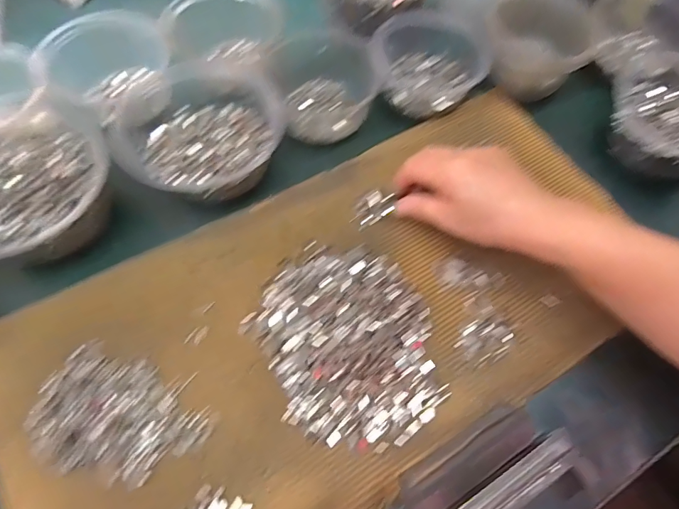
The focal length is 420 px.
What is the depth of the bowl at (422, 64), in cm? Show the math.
Edge pixels: (371, 64), (490, 64)
Real size ~ 12.3 cm
Apparent size = 490 - 371 = 119 px
Distance from the camera = focal length * real size / apparent size = 420 * 12.3 / 119 = 43.4 cm
